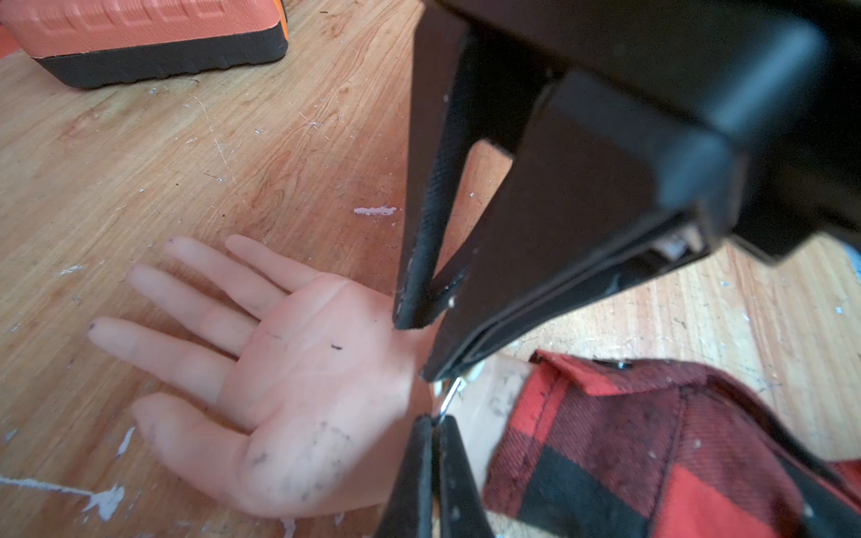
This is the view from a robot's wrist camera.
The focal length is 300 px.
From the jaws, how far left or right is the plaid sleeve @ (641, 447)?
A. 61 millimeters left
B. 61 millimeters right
B
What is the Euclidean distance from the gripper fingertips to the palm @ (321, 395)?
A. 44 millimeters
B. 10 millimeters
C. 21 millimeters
A
